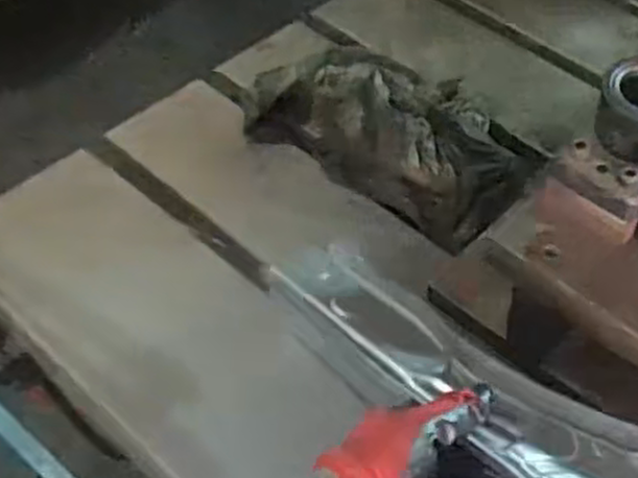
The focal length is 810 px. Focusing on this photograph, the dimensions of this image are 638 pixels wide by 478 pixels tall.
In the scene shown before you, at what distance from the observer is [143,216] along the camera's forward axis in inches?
33.11

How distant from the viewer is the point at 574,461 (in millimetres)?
491

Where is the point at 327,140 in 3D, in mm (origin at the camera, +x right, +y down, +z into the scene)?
(13, -106, 893)

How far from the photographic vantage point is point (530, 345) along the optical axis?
64.5 cm

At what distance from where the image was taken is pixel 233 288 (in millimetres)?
787

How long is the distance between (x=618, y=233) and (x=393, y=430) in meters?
0.227

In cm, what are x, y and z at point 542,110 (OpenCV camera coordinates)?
(25.2, -14.6, 88.8)

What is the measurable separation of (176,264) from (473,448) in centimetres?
39.1

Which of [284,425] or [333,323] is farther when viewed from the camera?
[284,425]

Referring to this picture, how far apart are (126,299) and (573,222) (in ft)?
1.331

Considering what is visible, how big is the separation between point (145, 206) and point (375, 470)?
462 millimetres

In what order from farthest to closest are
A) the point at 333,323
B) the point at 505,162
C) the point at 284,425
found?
the point at 505,162, the point at 284,425, the point at 333,323

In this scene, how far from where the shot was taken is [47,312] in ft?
2.530

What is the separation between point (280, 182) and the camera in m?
0.857

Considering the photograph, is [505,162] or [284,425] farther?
[505,162]

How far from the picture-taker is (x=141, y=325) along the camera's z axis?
753 mm

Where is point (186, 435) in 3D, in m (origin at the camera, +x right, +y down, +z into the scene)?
(-0.106, 0.166, 0.718)

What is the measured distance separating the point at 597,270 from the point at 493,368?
11.0 centimetres

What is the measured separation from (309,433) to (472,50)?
0.500 metres

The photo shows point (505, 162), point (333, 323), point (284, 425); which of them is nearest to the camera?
point (333, 323)

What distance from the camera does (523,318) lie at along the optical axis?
64.8cm

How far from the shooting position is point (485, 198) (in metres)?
0.797
